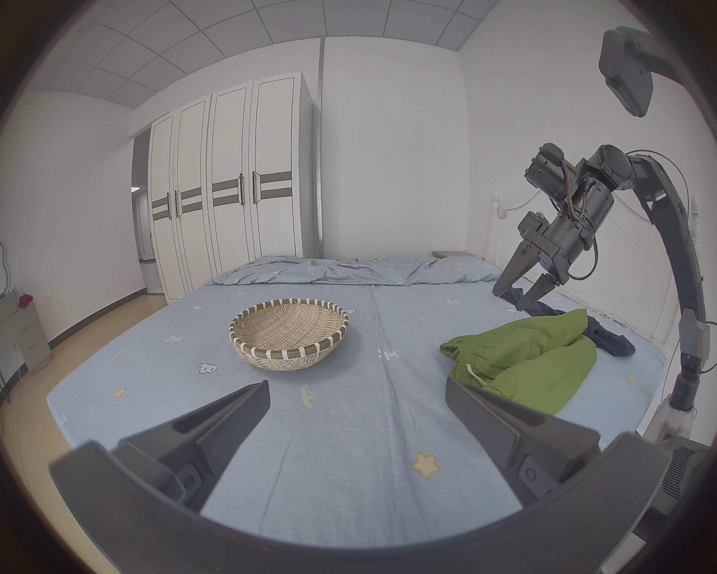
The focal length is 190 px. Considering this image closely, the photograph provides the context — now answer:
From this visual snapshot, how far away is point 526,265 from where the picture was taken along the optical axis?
0.179 meters

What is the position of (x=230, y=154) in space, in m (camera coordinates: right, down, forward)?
(-0.966, -1.008, 1.118)

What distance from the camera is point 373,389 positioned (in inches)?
12.83

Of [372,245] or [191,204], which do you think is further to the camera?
[372,245]

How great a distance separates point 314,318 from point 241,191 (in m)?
1.291

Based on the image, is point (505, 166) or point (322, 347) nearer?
point (322, 347)

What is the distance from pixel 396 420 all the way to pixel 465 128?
8.182 ft

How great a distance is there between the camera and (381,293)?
0.796 metres

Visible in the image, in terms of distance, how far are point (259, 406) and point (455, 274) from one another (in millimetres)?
1034

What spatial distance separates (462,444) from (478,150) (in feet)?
7.203

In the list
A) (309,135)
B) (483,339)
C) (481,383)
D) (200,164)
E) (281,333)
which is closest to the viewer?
(481,383)

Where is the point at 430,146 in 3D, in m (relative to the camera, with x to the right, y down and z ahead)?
(0.725, -1.414, 1.609)

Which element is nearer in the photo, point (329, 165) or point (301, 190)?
point (301, 190)

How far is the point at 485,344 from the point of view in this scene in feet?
1.139

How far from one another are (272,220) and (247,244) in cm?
27.8

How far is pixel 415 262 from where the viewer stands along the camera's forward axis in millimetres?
1057

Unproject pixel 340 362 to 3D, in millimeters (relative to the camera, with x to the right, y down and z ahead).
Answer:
(-37, 158, 395)

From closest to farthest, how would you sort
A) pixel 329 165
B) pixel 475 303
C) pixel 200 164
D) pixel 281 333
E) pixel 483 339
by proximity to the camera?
1. pixel 483 339
2. pixel 281 333
3. pixel 475 303
4. pixel 200 164
5. pixel 329 165

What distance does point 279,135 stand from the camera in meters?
1.109

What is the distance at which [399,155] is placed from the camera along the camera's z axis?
164.6cm

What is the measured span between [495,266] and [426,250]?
3.210 ft

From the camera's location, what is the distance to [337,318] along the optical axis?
488 mm

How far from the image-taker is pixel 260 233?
133.6 cm
